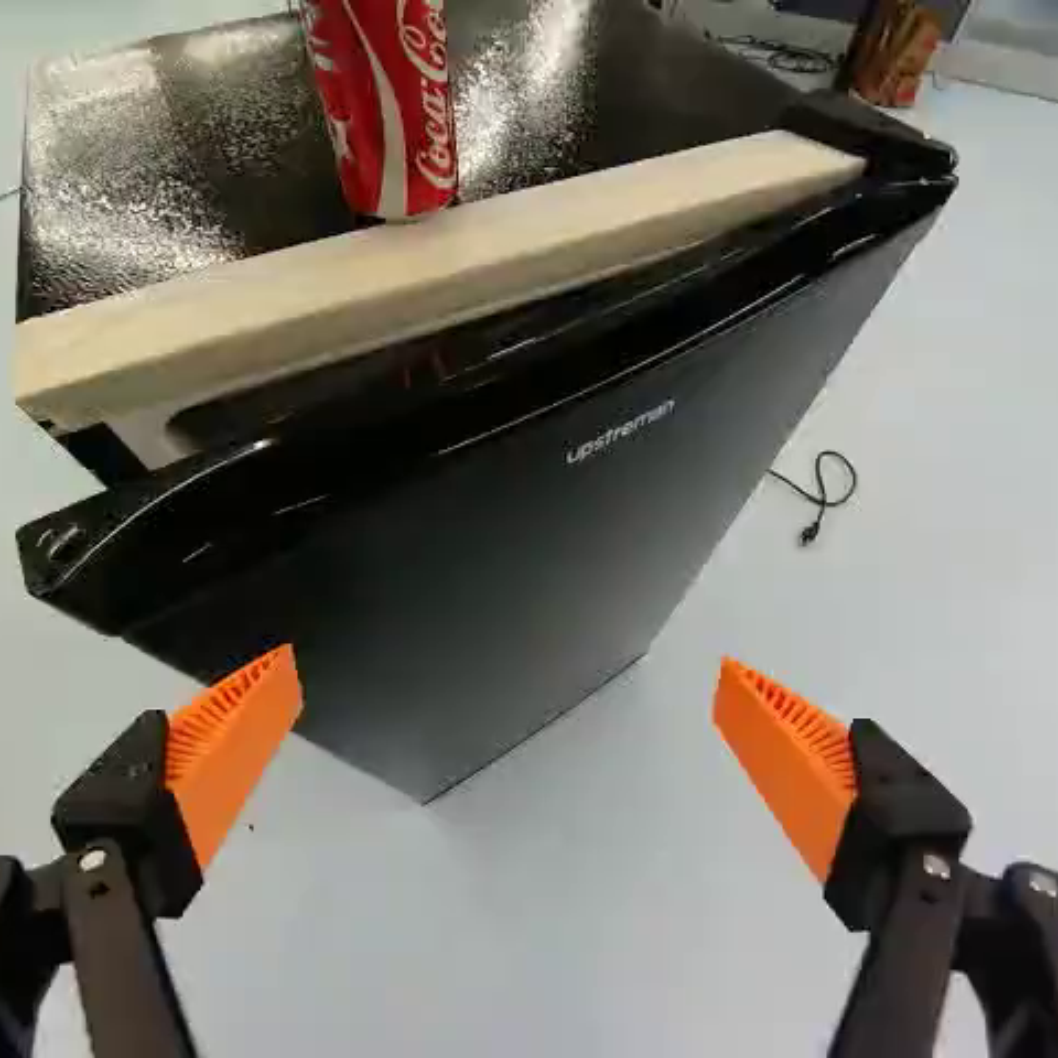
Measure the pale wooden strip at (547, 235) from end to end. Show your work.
True size ≈ 42.9 cm
Opposite edges: (17, 386), (844, 152)
Apparent size = √((844 − 17)² + (386 − 152)²) = 859 px
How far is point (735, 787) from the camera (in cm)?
89.4
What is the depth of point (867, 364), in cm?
142.4
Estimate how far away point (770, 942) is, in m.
0.78
